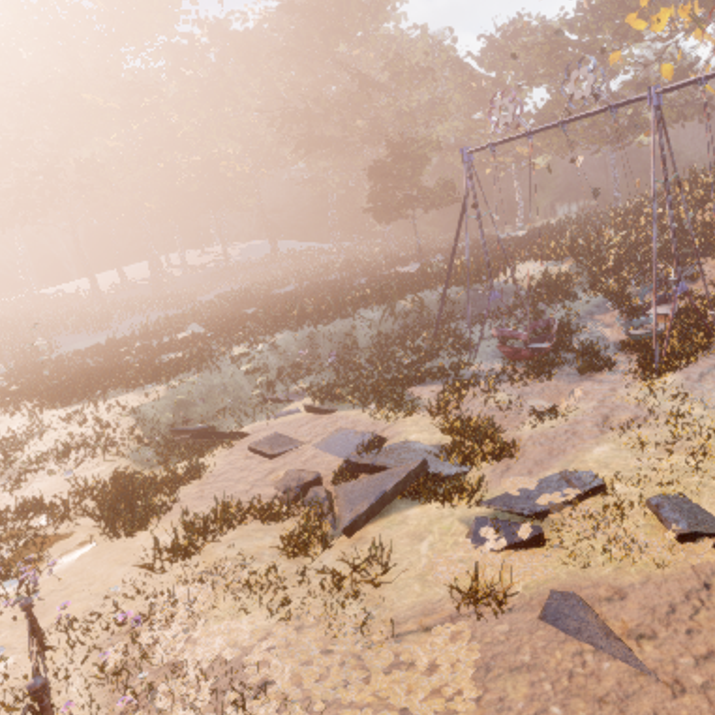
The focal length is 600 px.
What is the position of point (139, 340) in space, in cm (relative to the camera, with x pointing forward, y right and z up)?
(3308, -1150, 99)

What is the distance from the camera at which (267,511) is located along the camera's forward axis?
10514mm

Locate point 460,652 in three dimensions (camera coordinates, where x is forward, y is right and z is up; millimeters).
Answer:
(6600, 1147, -3184)

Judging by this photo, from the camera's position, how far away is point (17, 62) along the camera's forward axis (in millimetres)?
56164

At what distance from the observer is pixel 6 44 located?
54.2 meters

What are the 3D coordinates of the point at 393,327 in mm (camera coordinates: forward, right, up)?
(25246, 1594, 1314)

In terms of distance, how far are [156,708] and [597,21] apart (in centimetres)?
5167

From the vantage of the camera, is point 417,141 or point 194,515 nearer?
point 194,515

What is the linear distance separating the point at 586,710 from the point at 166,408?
595 inches

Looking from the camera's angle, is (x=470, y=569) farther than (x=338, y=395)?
No

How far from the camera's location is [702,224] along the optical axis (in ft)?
79.0

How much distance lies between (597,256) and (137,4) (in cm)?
5531

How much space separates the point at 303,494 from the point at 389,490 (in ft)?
7.36

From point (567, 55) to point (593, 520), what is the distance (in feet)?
165

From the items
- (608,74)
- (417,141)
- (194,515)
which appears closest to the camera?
(194,515)

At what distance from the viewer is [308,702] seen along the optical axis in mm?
6152

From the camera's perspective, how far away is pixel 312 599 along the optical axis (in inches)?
317

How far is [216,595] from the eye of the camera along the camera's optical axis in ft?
27.7

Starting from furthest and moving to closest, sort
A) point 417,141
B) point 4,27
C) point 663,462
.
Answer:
point 4,27 > point 417,141 > point 663,462

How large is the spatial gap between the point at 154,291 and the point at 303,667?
6768cm

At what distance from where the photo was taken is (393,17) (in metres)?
54.9

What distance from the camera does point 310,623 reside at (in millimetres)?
7410

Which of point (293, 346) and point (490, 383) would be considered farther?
point (293, 346)
